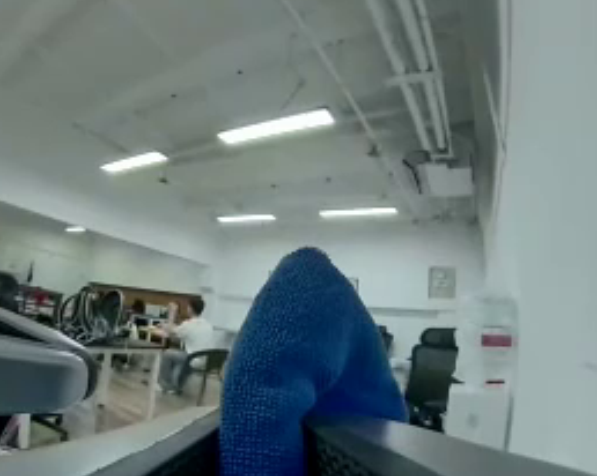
what depth is the spot at pixel (494, 313) at 1.56 meters.
Give an estimate of the distance between the spot at pixel (549, 98) and the spot at pixel (177, 354). 4.25 meters.
Let me know the depth of the spot at pixel (84, 183). 5.17 meters.
I want to know how far the spot at pixel (241, 211) is from the camera. 5.99 meters.
is the spot at pixel (177, 354) more distant from the lens than the spot at pixel (528, 442)
Answer yes or no. Yes.
Range to the spot at pixel (549, 98)? 0.76 meters.
Estimate how far from the lens the spot at pixel (114, 19) is. 2.78 meters.
distance from the spot at pixel (494, 313) to the spot at pixel (528, 442)? 0.71 meters.
